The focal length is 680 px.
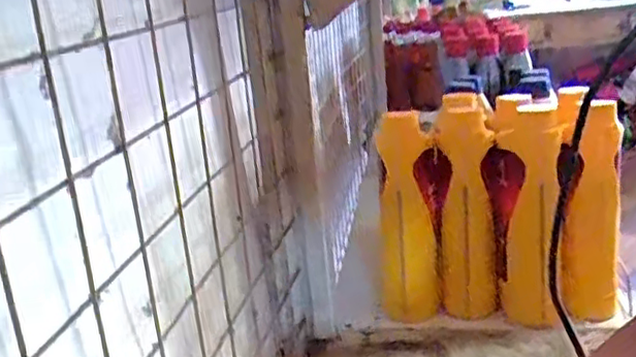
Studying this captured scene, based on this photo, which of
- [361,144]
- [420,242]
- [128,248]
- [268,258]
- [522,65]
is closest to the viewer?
[128,248]

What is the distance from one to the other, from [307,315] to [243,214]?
16.3cm

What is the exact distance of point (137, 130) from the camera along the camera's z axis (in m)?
0.45

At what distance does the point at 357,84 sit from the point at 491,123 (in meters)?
0.86

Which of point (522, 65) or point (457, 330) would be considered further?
point (522, 65)

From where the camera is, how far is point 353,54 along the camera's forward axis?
4.994 ft

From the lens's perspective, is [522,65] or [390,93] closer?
[522,65]

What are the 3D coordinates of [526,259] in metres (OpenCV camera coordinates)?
(0.235, 0.092, 0.765)

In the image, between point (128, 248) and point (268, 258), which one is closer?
point (128, 248)

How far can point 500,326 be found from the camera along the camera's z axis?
756mm

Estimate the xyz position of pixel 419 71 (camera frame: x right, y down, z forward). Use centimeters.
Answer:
(28.3, -29.7, 188.3)

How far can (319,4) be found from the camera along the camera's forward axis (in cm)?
67.4

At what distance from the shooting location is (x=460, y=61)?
1.25 meters

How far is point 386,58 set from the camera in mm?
1734

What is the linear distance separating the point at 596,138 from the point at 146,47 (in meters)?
0.52

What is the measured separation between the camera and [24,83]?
0.30m

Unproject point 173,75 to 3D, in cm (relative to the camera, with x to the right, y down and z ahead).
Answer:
(-11.8, -8.4, 55.6)

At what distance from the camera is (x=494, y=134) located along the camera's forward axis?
0.74 meters

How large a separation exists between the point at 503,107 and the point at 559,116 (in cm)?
6.6

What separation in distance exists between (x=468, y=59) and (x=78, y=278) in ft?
3.27

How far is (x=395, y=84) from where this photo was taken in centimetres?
181.9

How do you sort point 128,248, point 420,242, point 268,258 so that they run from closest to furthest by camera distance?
point 128,248 → point 268,258 → point 420,242

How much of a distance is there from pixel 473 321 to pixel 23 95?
0.60 meters
